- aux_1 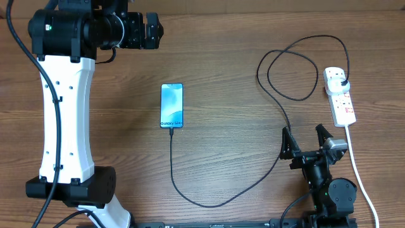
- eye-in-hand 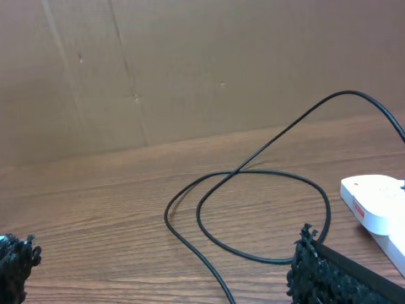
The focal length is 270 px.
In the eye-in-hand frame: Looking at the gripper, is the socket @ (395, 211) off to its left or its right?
Right.

